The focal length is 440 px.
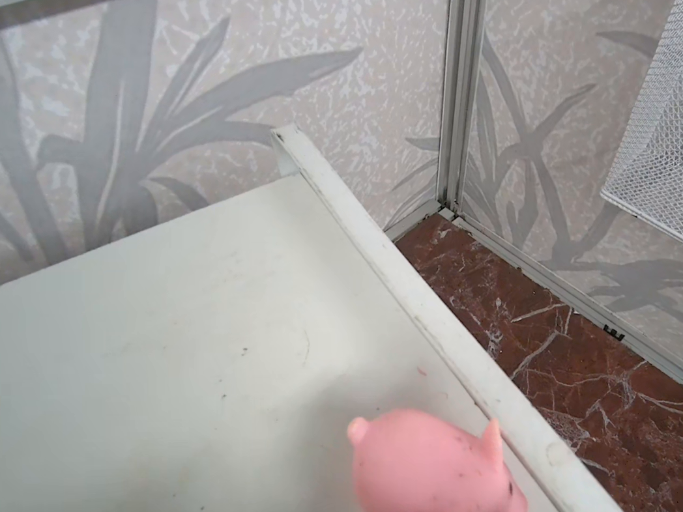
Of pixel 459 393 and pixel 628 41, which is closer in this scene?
pixel 459 393

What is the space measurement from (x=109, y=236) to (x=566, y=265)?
0.57m

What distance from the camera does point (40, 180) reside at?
39.2 cm

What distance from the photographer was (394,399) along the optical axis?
0.14m

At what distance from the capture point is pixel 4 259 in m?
0.40

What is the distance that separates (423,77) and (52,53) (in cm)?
39.7

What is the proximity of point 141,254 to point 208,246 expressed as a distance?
0.03 meters

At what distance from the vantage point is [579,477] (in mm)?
94

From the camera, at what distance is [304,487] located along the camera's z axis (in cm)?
12.6

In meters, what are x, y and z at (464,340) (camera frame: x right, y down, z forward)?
(0.037, 0.023, 0.124)

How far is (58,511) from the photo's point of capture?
0.13m

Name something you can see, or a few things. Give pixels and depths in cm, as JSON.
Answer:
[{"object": "pink pig", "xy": [429, 490], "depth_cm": 9.4}]

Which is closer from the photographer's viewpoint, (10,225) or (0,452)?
(0,452)

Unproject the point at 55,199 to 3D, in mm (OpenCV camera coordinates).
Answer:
(-224, -39, 404)

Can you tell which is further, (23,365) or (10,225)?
(10,225)

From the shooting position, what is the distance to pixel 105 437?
0.476 feet

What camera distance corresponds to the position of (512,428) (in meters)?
0.10

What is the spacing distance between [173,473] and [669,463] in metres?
0.50
